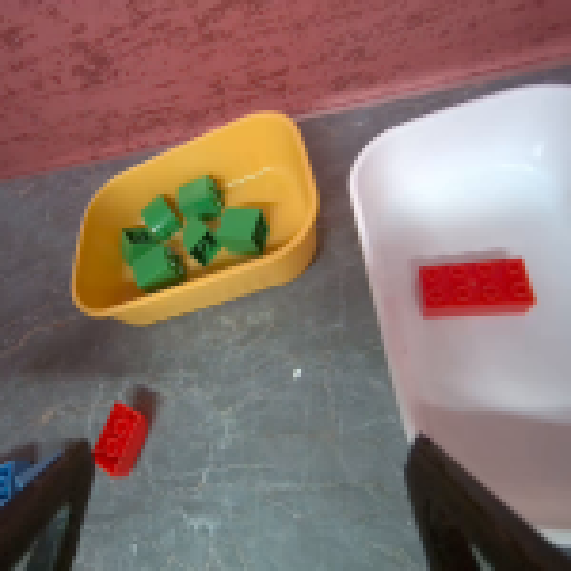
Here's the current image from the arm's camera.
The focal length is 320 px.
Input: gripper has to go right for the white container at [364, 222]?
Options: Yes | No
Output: Yes
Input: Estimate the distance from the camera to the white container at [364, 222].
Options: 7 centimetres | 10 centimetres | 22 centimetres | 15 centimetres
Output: 22 centimetres
